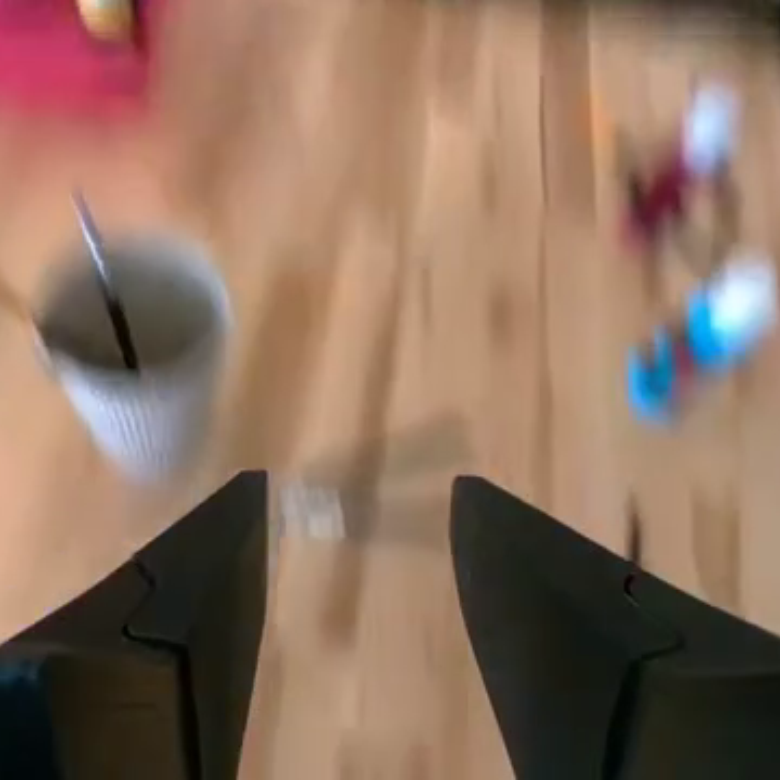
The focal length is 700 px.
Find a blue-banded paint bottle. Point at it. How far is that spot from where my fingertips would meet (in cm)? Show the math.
Where the fingertips would meet: at (364, 518), depth ≈ 11.0 cm
Blue-banded paint bottle: at (700, 345), depth ≈ 38.0 cm
Ahead = object depth - fingertip depth = 38.0 - 11.0 = 27.0 cm
Right of the fingertips ≈ 20.9 cm
Down from the fingertips ≈ -4.7 cm
Total distance = √(ahead² + right² + down²) = √(27.0² + 20.9² + (-4.7)²) = 34.5 cm
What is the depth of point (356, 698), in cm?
33.3
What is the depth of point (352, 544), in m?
0.370
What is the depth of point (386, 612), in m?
0.355
